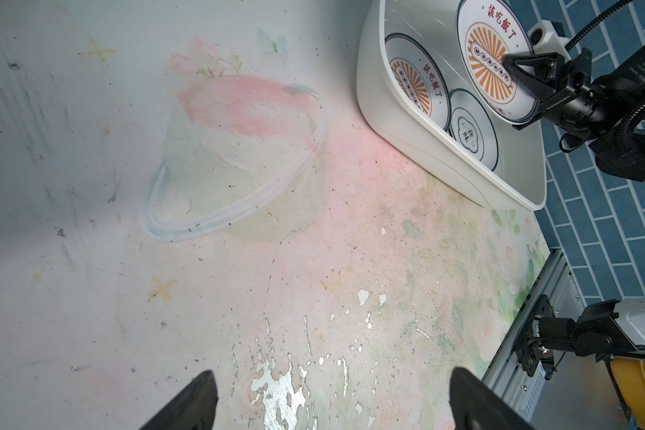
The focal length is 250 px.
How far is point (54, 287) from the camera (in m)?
0.195
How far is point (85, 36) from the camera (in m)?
0.233
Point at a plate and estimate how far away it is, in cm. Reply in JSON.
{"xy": [418, 74], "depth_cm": 44.4}
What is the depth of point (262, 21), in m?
0.333
